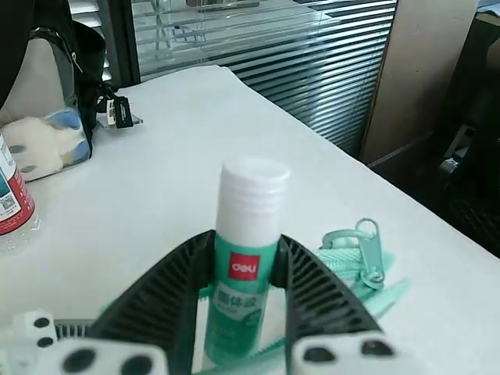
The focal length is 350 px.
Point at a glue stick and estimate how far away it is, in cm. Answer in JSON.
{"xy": [252, 189], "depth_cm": 11.5}
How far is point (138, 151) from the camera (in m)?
0.471
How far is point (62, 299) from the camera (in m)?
0.321
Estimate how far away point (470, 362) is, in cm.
33.6
